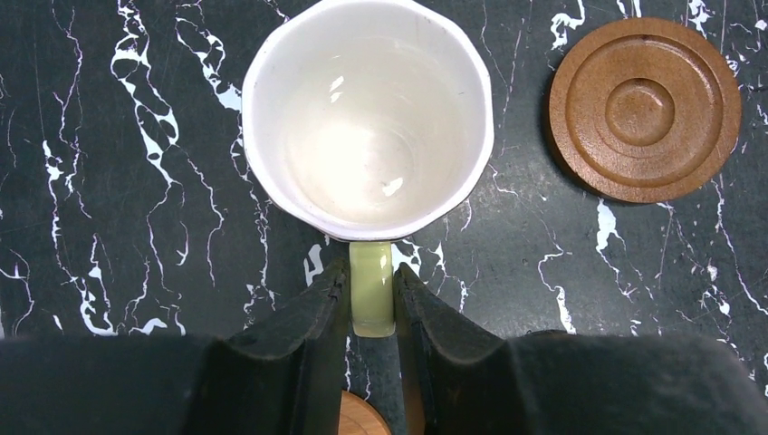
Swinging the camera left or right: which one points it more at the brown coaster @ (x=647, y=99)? right
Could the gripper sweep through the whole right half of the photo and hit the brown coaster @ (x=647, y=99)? yes
